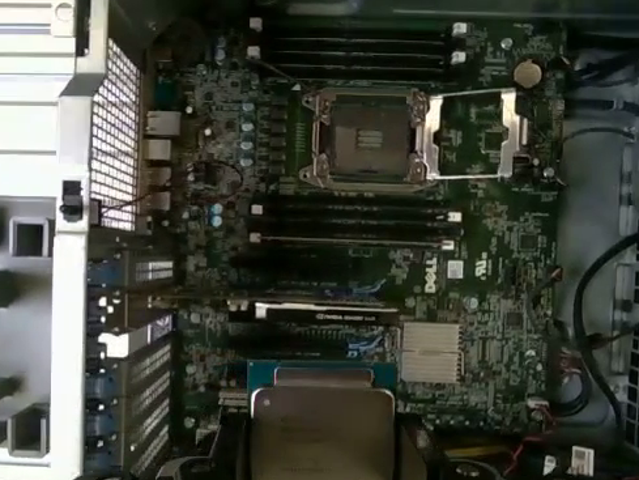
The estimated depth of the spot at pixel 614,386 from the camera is 41.1 centimetres.
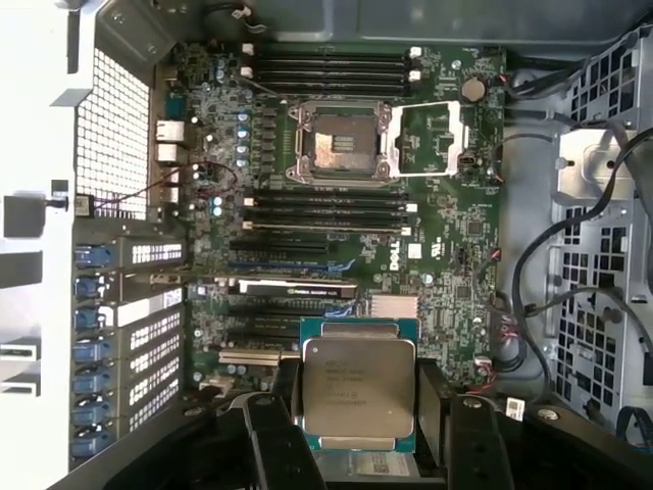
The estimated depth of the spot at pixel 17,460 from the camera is 41.4 centimetres.
